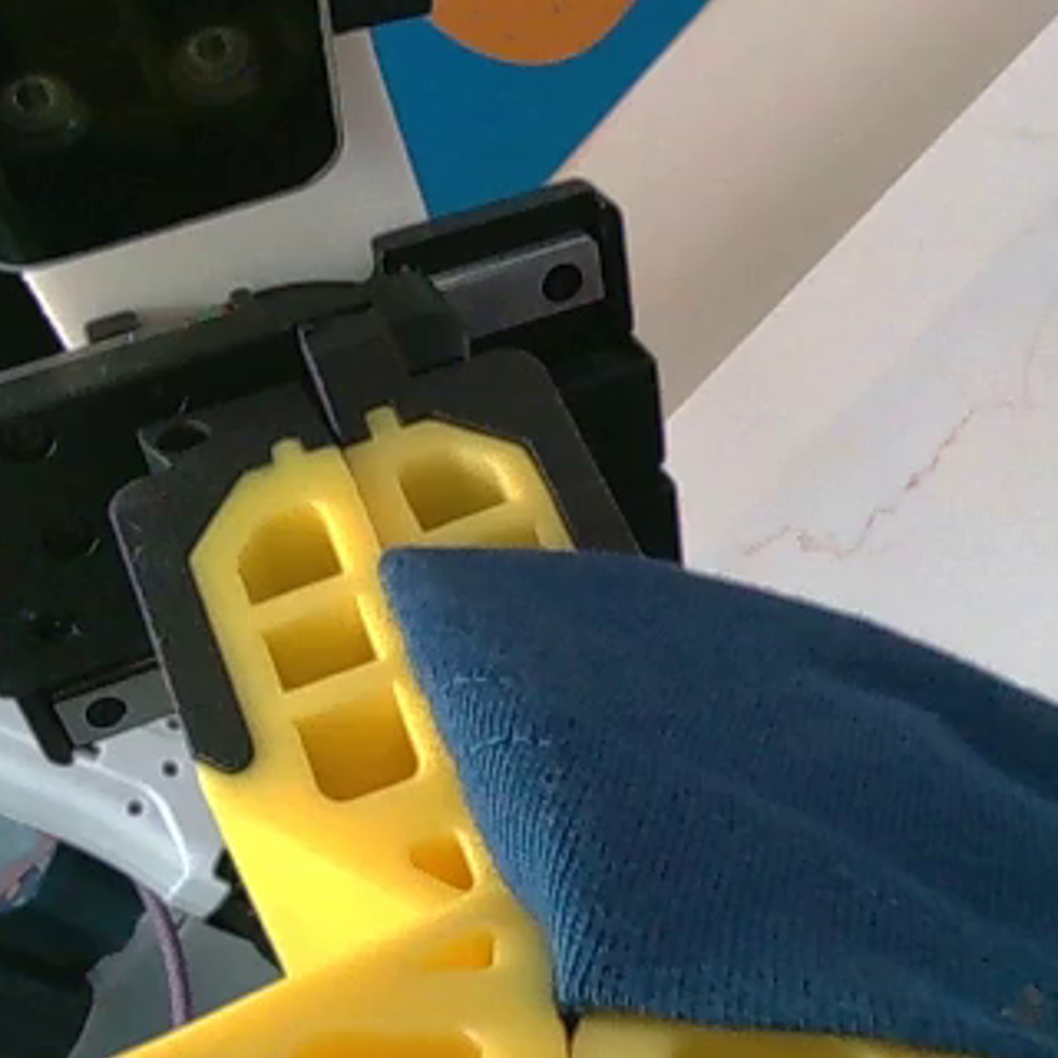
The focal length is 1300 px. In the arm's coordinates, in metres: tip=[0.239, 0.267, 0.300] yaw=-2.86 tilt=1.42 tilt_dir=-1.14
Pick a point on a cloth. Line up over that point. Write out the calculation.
Cloth: pixel (1000, 818)
Going straight down, the gripper lands: right of the picture
Offset right in the picture ≈ 0.026 m, after correcting for the viewing angle (in raw pixels, the point is left of the landing spot)
Offset up in the picture ≈ 0.009 m
Picture right, in the arm's axes = (cos(yaw), sin(yaw)) = (cos(-2.86), sin(-2.86)) = (-0.961, -0.278)
Picture up, in the arm's axes = (-sin(yaw), cos(yaw)) = (0.278, -0.961)
Move = offset right × picture right + offset up × picture up = 0.026 × (-0.961, -0.278) + 0.009 × (0.278, -0.961) = (-0.022, -0.016) m
Target = tip + move = (0.239, 0.267) + (-0.022, -0.016) = (0.217, 0.251) m
Length of the move = √((-0.022)² + (-0.016)²) = 0.027 m
Lined up before the move (within 0.02 m)? 0.027 ≥ 0.02, so no
